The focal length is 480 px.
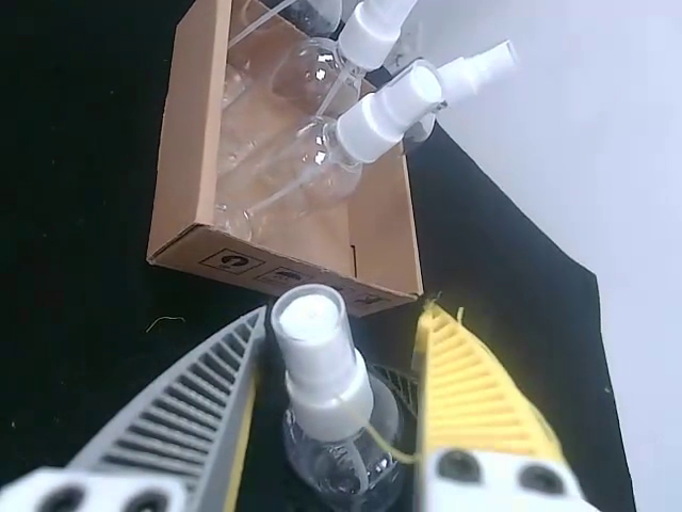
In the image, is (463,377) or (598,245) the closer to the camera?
(463,377)

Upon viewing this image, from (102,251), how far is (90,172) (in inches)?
1.61

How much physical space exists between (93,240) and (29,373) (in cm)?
6.3

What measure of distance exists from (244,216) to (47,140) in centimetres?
10.2

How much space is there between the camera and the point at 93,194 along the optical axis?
0.750 feet

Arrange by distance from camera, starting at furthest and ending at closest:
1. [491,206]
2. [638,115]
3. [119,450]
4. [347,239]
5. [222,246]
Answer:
[638,115] > [491,206] > [347,239] > [222,246] > [119,450]

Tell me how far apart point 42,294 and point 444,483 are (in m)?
0.183

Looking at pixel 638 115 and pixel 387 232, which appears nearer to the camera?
pixel 387 232

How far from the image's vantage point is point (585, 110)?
0.810 m

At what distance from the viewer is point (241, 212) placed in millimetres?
277

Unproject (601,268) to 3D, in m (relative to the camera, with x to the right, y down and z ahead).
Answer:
(0.471, 0.030, 0.846)

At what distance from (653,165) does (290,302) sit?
836 mm

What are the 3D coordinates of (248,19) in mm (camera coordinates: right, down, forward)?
(-47, -132, 277)

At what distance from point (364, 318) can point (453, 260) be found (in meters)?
0.154

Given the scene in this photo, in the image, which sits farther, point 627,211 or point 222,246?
point 627,211

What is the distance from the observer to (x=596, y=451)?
0.549 m

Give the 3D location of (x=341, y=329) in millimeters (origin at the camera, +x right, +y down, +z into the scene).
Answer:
(3, 20, 122)

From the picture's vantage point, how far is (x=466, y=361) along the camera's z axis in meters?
0.108

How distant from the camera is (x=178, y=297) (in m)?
0.237

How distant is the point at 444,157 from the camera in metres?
0.522

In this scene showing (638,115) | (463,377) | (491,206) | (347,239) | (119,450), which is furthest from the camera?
(638,115)

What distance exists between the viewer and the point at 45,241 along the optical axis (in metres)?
0.206

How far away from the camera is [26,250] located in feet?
0.654
